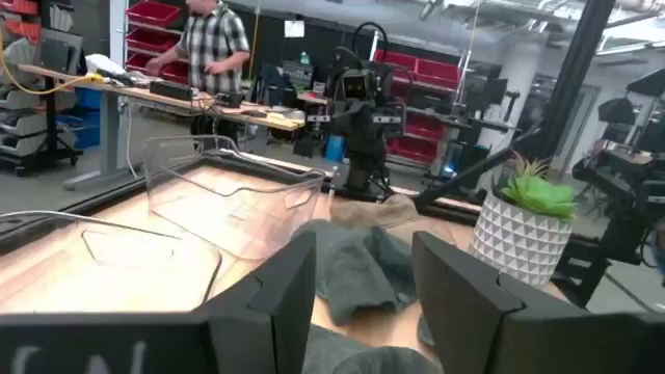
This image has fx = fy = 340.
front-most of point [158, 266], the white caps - no white caps in this image
